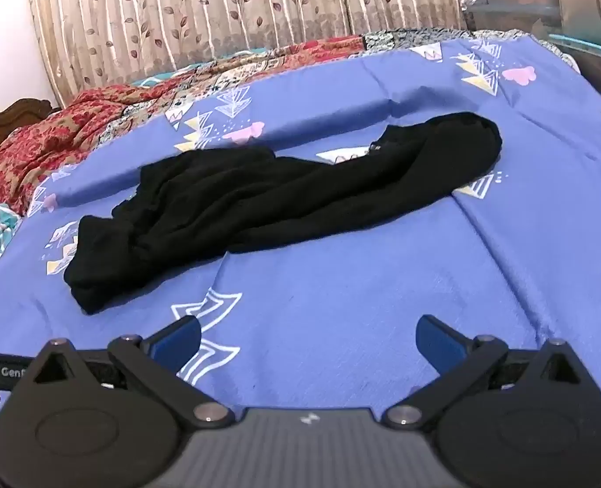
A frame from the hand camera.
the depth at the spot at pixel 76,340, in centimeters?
29.5 cm
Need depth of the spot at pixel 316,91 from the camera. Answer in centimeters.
61.0 cm
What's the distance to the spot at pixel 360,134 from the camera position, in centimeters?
55.9 cm
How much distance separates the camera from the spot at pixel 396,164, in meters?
0.384 m
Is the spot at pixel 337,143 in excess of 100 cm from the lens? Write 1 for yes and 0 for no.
0
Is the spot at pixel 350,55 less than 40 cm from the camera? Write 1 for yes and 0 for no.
0
